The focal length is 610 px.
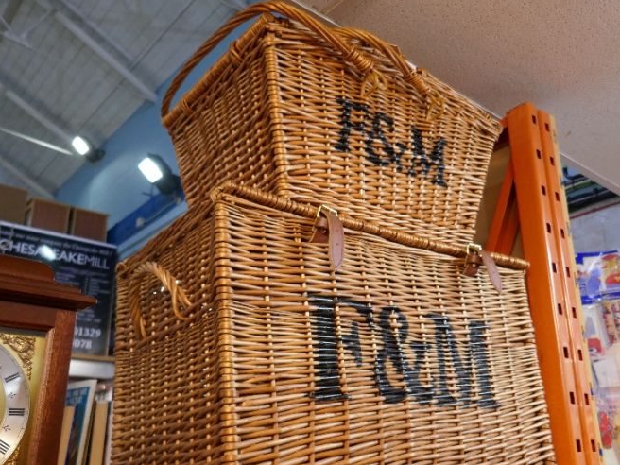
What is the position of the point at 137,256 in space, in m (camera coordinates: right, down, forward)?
(-0.28, 0.04, 1.01)

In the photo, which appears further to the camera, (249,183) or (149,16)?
(149,16)

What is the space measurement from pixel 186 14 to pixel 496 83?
162 inches

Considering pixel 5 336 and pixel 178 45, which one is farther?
pixel 178 45

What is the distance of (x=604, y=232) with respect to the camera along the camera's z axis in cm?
304

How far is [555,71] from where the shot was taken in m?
1.16

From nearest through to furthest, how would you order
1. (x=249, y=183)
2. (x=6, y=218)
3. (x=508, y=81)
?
(x=249, y=183)
(x=508, y=81)
(x=6, y=218)

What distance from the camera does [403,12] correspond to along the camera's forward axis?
103 centimetres

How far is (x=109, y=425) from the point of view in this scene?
4.74 feet

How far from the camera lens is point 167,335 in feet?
2.86

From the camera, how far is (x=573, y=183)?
3.10 meters

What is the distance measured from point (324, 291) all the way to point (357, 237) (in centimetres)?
10

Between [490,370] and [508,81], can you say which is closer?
[490,370]

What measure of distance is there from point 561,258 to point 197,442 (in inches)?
28.6

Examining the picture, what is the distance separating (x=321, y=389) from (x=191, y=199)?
50 cm

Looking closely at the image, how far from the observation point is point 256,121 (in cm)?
89

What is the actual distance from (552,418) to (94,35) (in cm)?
557

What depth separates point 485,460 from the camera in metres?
0.84

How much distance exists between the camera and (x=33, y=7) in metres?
5.68

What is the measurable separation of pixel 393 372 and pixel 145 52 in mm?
5197

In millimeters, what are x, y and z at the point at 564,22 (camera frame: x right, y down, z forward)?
(436, -360, 1034)

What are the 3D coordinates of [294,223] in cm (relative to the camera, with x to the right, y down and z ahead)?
(-2, -1, 79)

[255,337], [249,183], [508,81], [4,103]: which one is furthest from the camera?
[4,103]
